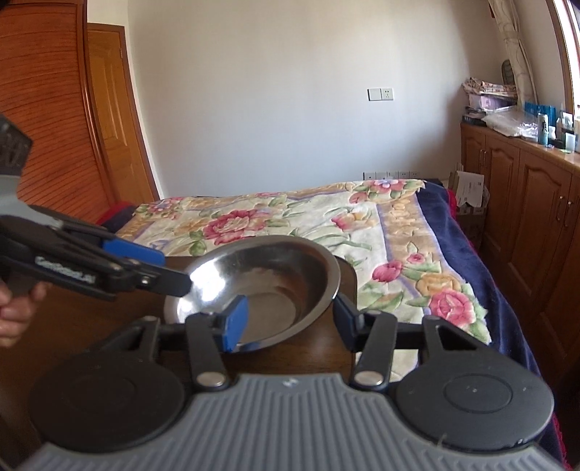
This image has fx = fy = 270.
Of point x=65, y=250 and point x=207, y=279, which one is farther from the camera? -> point x=207, y=279
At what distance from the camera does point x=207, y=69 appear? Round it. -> ~165 cm
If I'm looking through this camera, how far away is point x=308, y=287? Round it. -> ~18 cm
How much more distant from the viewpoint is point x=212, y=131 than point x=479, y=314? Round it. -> ~143 cm
